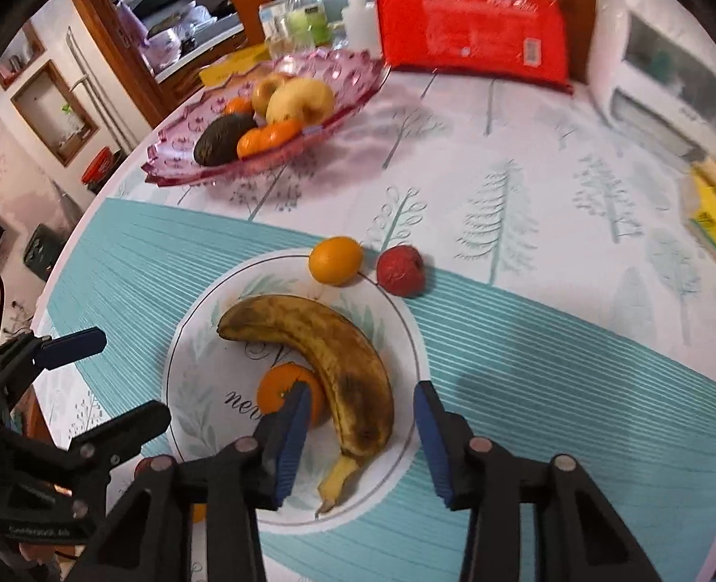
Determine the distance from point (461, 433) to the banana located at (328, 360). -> I get 0.088 metres.
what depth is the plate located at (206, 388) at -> It's roughly 0.188 metres from the lens.
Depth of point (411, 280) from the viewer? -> The camera is 0.174 metres from point (411, 280).
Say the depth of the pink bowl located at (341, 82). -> Approximately 0.290 metres.
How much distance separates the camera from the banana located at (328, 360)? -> Roughly 0.154 metres from the viewpoint.
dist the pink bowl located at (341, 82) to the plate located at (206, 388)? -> Roughly 0.349 metres.
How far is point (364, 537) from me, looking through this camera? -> Roughly 0.130 metres from the viewpoint.
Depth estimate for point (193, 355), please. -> Roughly 0.202 metres.
